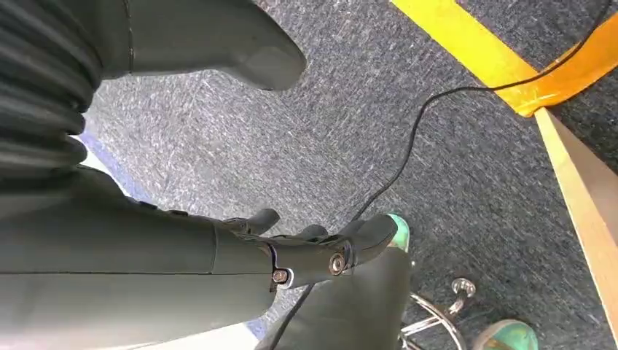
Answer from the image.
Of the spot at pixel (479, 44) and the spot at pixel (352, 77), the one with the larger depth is the spot at pixel (352, 77).
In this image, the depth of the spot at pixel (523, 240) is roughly 627 mm.
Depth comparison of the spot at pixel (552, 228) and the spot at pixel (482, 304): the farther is the spot at pixel (482, 304).
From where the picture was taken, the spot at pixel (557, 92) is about 507 mm away.
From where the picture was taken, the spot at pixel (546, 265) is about 624 mm away.
